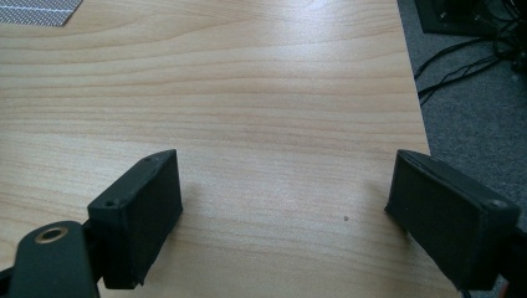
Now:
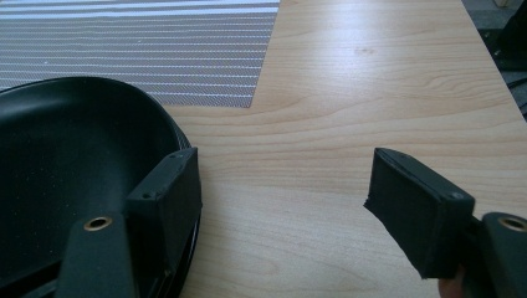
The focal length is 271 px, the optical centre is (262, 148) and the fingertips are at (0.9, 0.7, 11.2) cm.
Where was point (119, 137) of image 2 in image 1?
out of view
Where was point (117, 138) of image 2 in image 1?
out of view
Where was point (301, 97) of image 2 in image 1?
[140, 15]
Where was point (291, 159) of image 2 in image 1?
[96, 96]
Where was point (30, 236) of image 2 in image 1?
out of view
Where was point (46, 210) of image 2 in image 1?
out of view
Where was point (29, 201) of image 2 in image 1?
out of view
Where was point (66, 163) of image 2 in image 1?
out of view
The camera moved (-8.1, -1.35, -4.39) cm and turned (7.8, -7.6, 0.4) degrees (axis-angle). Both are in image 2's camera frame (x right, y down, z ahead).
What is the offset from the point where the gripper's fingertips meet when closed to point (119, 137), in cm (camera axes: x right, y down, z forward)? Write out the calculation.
In image 1: out of view, so can't triangulate
Depth ≈ 18.1 cm
Right of the camera = (x − centre x) × depth ÷ focal length = (119 − 262) × 18.1 ÷ 271 = -9.6 cm
Down from the camera = (y − centre y) × depth ÷ focal length = (137 − 148) × 18.1 ÷ 271 = -0.7 cm
Offset = (right, down, depth) − fingertips = (-9.6, -0.7, 18.1) − (0.9, 0.7, 11.2) = (-10.5, -1.4, 6.9) cm
Between the fingers? no
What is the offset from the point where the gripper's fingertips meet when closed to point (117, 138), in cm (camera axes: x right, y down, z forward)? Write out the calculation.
In image 1: out of view, so can't triangulate
Depth ≈ 18.2 cm
Right of the camera = (x − centre x) × depth ÷ focal length = (117 − 262) × 18.2 ÷ 271 = -9.7 cm
Down from the camera = (y − centre y) × depth ÷ focal length = (138 − 148) × 18.2 ÷ 271 = -0.7 cm
Offset = (right, down, depth) − fingertips = (-9.7, -0.7, 18.2) − (0.9, 0.7, 11.2) = (-10.6, -1.4, 7.0) cm
Between the fingers? no
